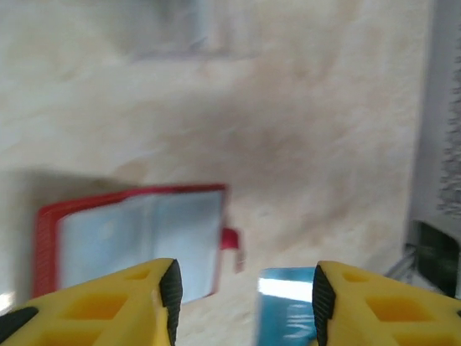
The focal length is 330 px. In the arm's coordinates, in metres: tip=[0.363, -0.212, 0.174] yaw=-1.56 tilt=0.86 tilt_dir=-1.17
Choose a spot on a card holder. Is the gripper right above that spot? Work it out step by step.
Card holder: at (132, 232)
Going straight down, the gripper lands at: (59, 181)
Offset right in the image ≈ 0.041 m
Offset up in the image ≈ -0.041 m
Image right, in the arm's axes = (cos(yaw), sin(yaw)) = (cos(-1.56), sin(-1.56)) = (0.011, -1.000)
Image up, in the arm's axes = (-sin(yaw), cos(yaw)) = (1.000, 0.011)
Move = offset right · image right + offset up · image up = 0.041 · (0.011, -1.000) + (-0.041) · (1.000, 0.011) = (-0.041, -0.041) m
Target = tip + move = (0.363, -0.212) + (-0.041, -0.041) = (0.322, -0.253) m
Distance to move = √((-0.041)² + (-0.041)²) = 0.058 m
Lined up (within 0.02 m)? 0.058 ≥ 0.02, so no
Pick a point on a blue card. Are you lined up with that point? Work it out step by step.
Blue card: at (285, 320)
Going straight down, the gripper lands at: (59, 181)
Offset right in the image ≈ 0.066 m
Offset up in the image ≈ -0.066 m
Image right, in the arm's axes = (cos(yaw), sin(yaw)) = (cos(-1.56), sin(-1.56)) = (0.011, -1.000)
Image up, in the arm's axes = (-sin(yaw), cos(yaw)) = (1.000, 0.011)
Move = offset right · image right + offset up · image up = 0.066 · (0.011, -1.000) + (-0.066) · (1.000, 0.011) = (-0.065, -0.067) m
Target = tip + move = (0.363, -0.212) + (-0.065, -0.067) = (0.298, -0.279) m
Distance to move = √((-0.065)² + (-0.067)²) = 0.093 m
Lined up (within 0.02 m)? 0.093 ≥ 0.02, so no
